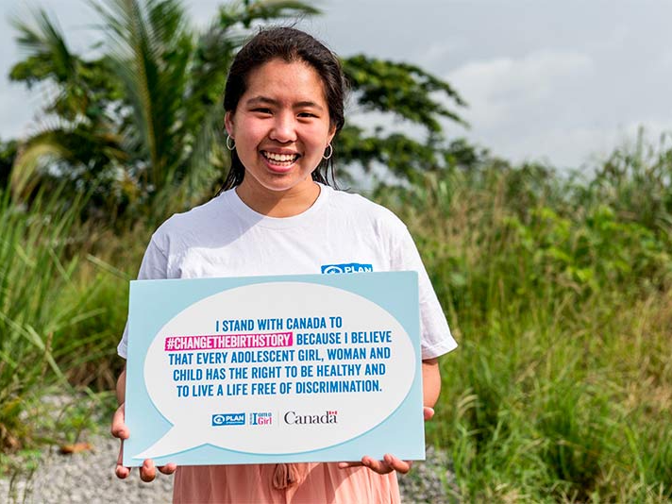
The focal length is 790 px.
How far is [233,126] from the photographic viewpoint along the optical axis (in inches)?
75.1

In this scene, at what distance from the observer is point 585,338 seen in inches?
186

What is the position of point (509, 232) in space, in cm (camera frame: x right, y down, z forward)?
(133, -15, 608)

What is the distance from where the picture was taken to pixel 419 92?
21.3 metres

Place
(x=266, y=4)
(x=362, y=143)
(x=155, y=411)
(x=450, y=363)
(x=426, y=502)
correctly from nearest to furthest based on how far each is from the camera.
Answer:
(x=155, y=411) < (x=426, y=502) < (x=450, y=363) < (x=266, y=4) < (x=362, y=143)

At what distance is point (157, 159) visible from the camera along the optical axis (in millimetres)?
10501

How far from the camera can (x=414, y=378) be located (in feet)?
5.65

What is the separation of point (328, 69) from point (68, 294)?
4.03 metres

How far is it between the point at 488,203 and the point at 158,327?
17.4 feet

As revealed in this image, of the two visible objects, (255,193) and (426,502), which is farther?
(426,502)

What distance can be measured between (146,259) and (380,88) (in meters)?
19.6

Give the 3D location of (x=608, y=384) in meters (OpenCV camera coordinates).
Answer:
(1.44, 0.70, 4.19)

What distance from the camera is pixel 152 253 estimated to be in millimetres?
1854

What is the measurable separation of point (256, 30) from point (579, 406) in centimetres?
259

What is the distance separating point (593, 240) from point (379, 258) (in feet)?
13.5

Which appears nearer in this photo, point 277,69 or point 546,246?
point 277,69

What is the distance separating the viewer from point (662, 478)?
354 cm

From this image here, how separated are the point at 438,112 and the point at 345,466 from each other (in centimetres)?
2022

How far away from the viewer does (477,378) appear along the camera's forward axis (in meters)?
4.01

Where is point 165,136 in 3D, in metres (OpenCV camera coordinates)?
(-2.26, -1.54, 10.51)

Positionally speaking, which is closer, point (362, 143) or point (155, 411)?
point (155, 411)

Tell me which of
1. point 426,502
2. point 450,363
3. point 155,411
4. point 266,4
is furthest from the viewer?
point 266,4

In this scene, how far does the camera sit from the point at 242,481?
180 centimetres
